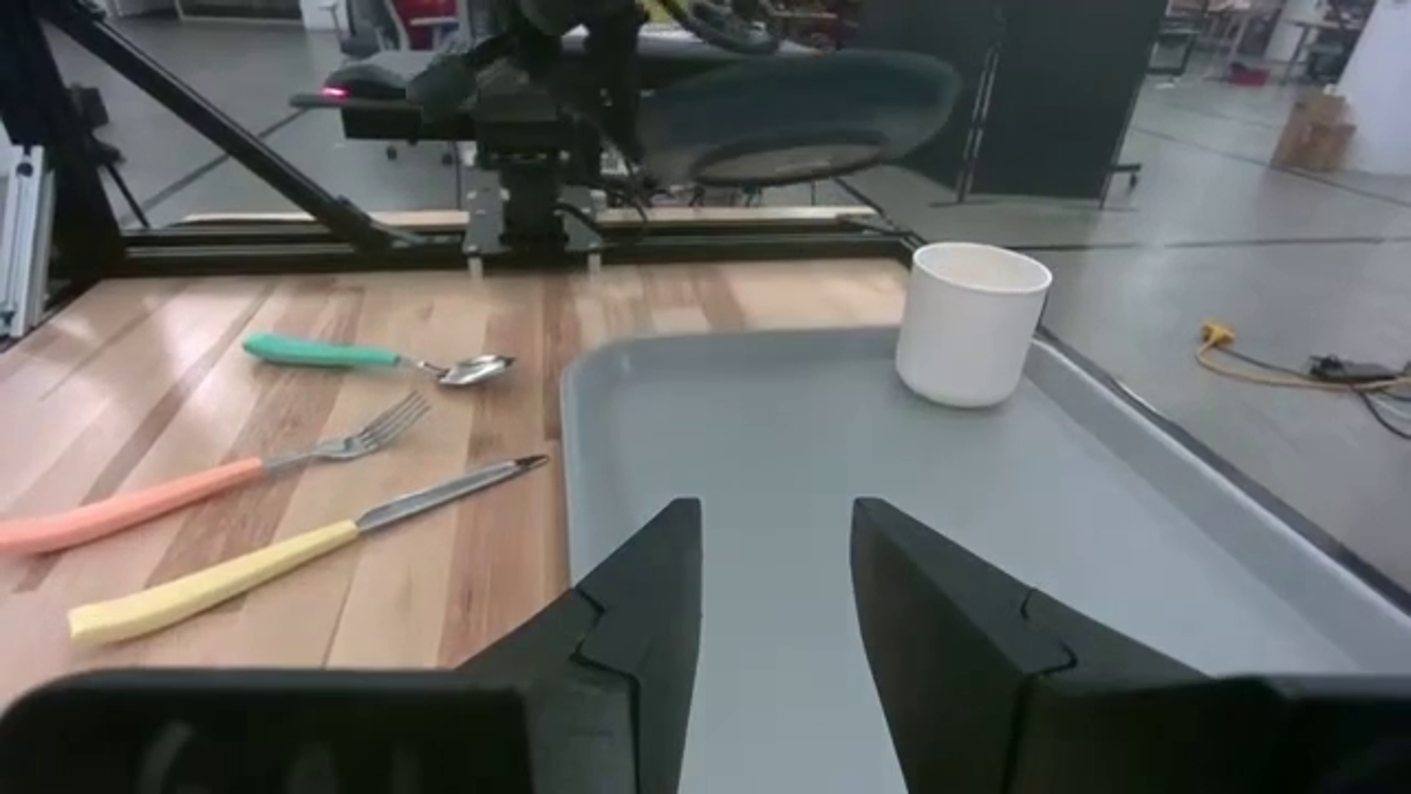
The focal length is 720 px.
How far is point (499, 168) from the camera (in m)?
0.628
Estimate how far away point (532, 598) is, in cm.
32.7
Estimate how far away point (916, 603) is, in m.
0.080
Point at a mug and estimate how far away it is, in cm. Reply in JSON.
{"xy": [973, 325], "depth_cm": 44.3}
